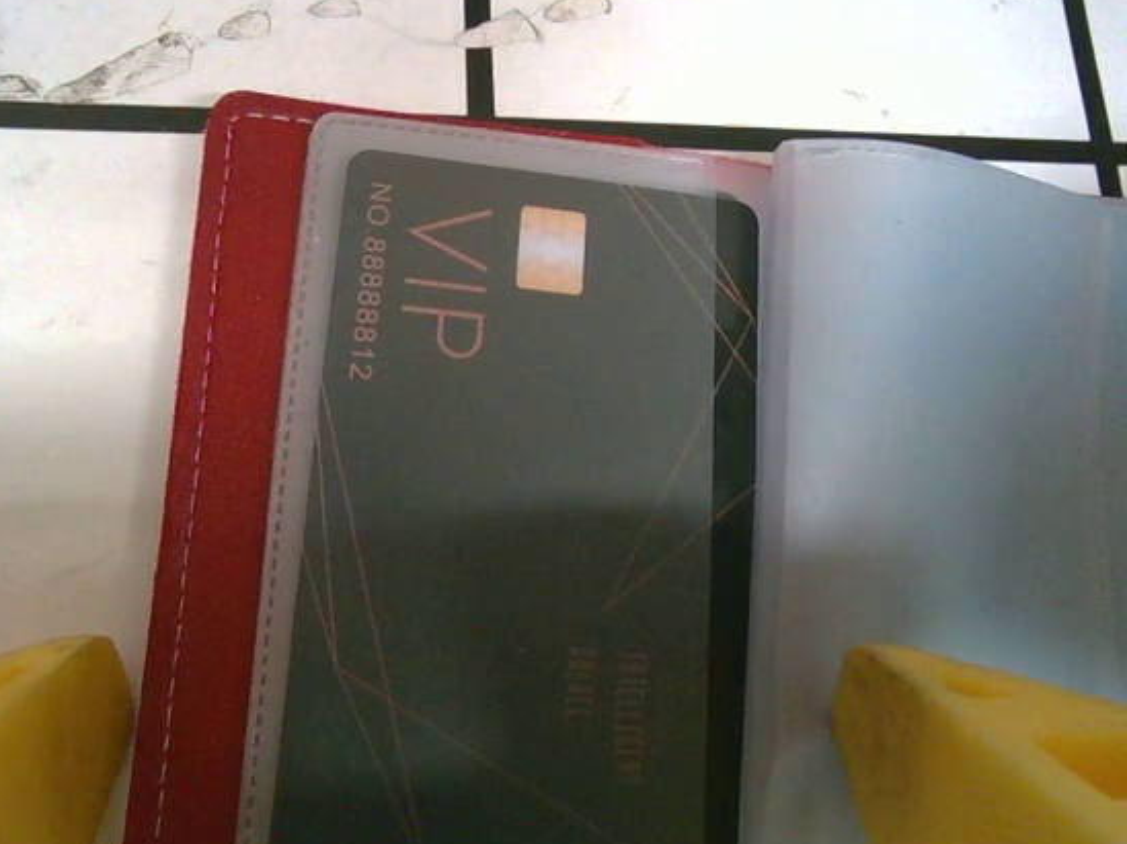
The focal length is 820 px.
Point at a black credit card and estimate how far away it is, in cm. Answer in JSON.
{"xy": [522, 617], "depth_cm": 9.3}
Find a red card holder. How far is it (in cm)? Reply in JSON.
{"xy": [185, 791], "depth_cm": 8.7}
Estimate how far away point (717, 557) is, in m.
0.10
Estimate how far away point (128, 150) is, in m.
0.11
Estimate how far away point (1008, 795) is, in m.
0.07
